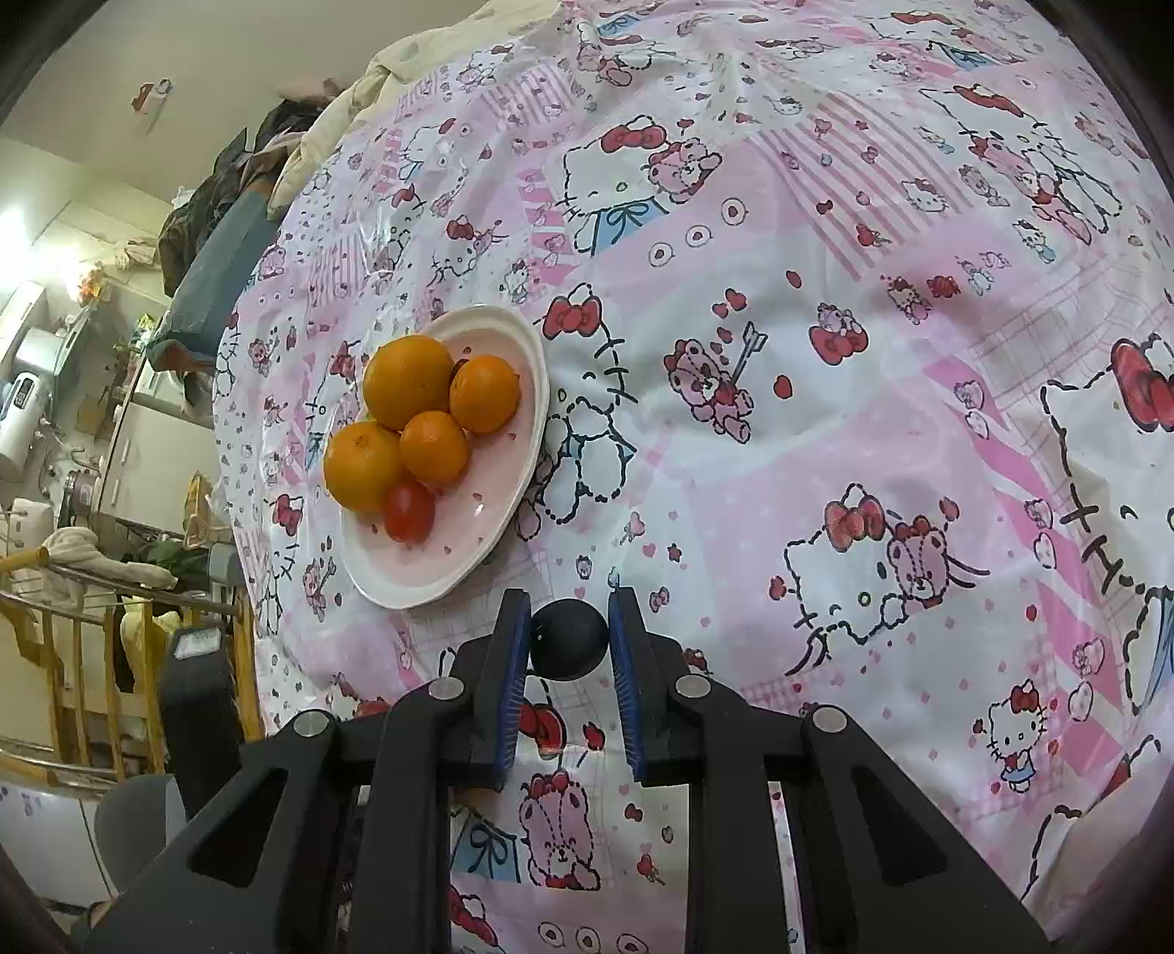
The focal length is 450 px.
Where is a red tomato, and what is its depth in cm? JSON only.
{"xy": [409, 512], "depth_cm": 26.4}
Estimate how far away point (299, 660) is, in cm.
30.6
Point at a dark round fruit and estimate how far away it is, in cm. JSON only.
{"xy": [569, 637], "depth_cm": 11.4}
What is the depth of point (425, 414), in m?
0.26
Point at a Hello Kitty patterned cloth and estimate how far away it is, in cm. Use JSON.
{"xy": [844, 412], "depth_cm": 15.5}
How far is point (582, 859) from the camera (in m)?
0.15
